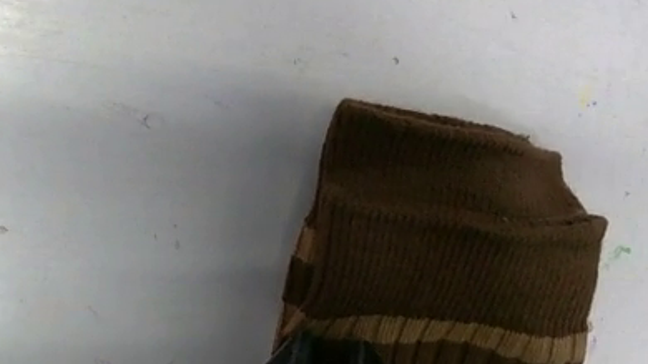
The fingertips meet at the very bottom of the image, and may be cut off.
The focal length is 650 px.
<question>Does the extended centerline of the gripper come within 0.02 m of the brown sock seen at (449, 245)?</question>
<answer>No</answer>
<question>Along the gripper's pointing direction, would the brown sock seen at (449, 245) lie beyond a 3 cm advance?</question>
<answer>No</answer>
